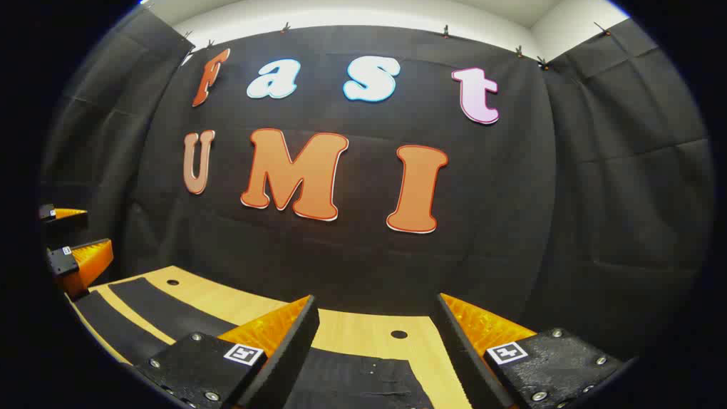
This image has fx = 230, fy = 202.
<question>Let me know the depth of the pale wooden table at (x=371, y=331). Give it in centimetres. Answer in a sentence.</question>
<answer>Measured from the camera, the pale wooden table at (x=371, y=331) is 62.2 centimetres away.</answer>
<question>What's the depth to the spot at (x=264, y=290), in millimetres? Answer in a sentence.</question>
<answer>Relative to the camera, the spot at (x=264, y=290) sits at a depth of 749 millimetres.</answer>
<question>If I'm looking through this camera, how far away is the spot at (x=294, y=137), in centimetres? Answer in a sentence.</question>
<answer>The spot at (x=294, y=137) is at a depth of 70.9 centimetres.</answer>
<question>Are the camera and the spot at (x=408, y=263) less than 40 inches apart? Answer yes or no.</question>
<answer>Yes.</answer>
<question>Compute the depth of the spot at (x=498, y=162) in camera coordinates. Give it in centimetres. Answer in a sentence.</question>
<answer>Measured from the camera, the spot at (x=498, y=162) is 67.3 centimetres away.</answer>
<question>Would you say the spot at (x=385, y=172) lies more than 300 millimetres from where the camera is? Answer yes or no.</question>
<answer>Yes.</answer>
